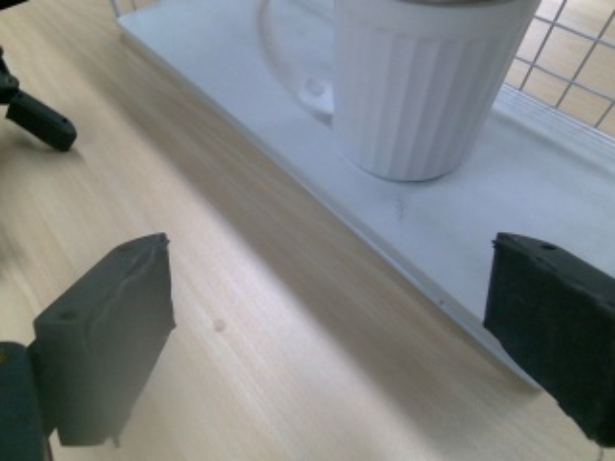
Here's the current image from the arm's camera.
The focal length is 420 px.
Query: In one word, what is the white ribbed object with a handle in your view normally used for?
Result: Drinking
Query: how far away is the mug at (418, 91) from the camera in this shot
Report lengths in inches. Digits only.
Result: 6.9
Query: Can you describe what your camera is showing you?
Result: A white ribbed mug stands on a flat, pale surface with a wire grid behind it, next to light wood-grain, with my dark gripper fingers at the sides and a black object at the upper left.
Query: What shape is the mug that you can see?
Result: It is round and roughly cylindrical, narrowing slightly towards its base.
